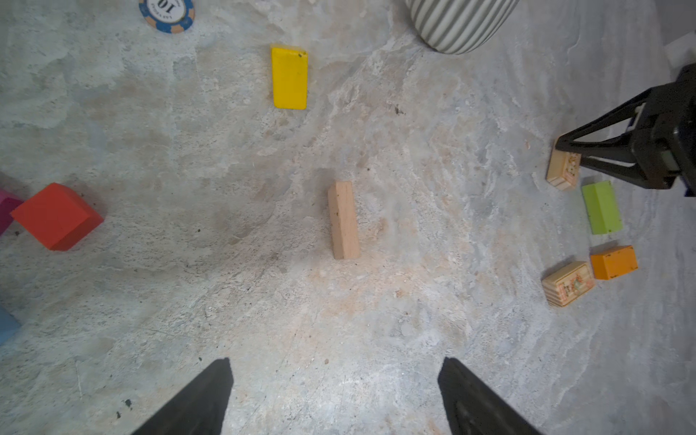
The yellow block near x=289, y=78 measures 3.0 cm across.
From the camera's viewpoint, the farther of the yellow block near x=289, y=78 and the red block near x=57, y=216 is the yellow block.
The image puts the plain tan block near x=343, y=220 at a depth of 19.4 cm.
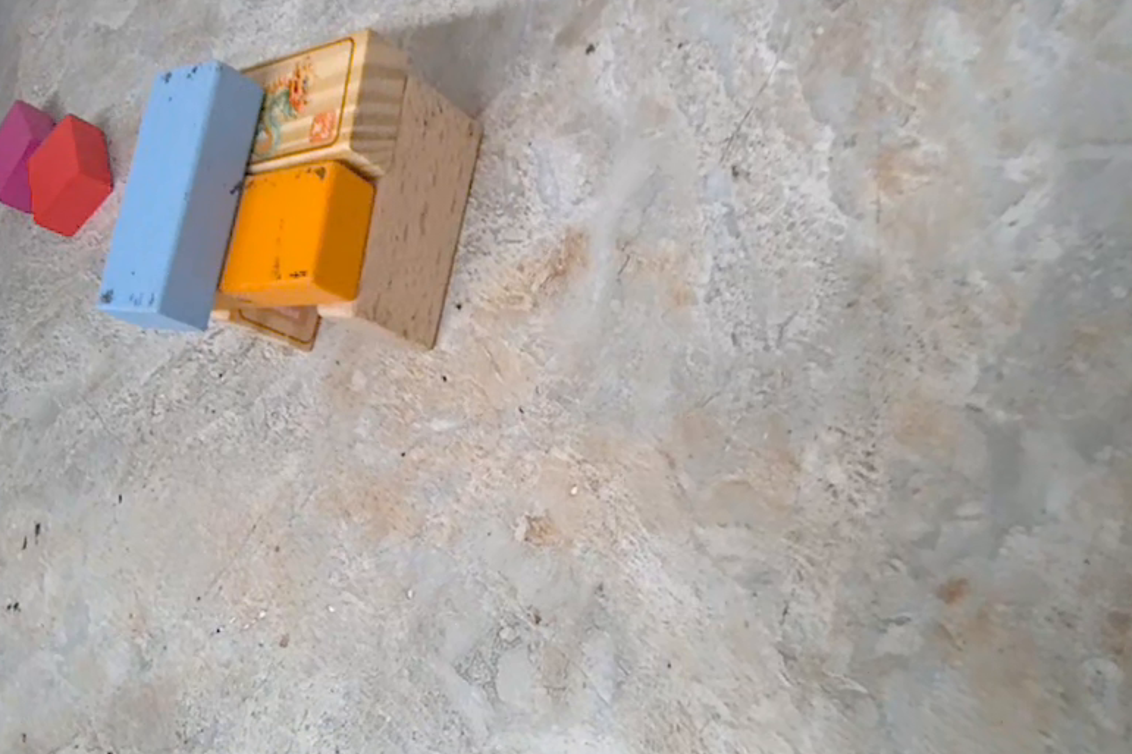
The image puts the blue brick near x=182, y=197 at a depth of 23.7 cm.
